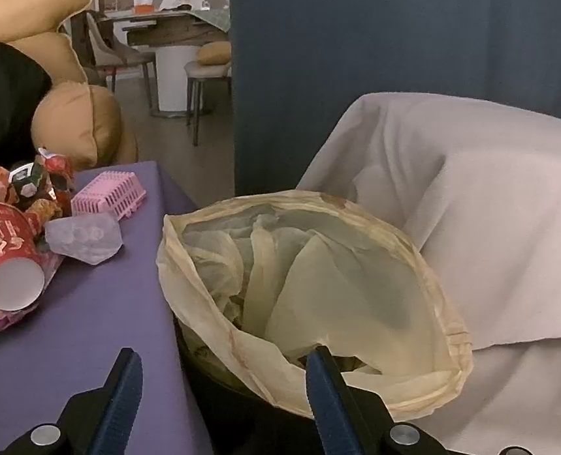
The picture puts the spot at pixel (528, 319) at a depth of 33 cm.
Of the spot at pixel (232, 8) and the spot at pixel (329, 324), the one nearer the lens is the spot at pixel (329, 324).
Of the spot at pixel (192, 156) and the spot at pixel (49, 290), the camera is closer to the spot at pixel (49, 290).
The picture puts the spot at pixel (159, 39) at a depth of 255 cm.
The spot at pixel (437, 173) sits 30 cm from the camera.
